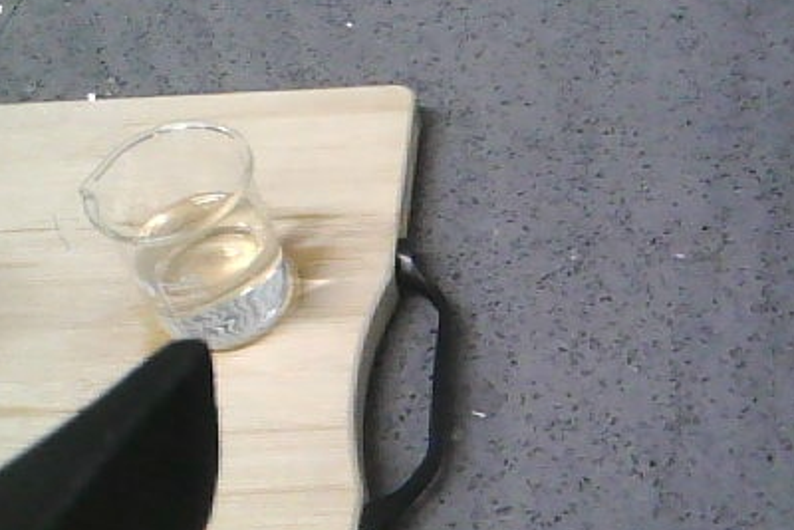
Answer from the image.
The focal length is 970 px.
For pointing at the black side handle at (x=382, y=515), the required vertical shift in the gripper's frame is down.
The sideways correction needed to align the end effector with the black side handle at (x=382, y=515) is 4.0 cm to the left.
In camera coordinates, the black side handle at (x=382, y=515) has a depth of 27.8 cm.
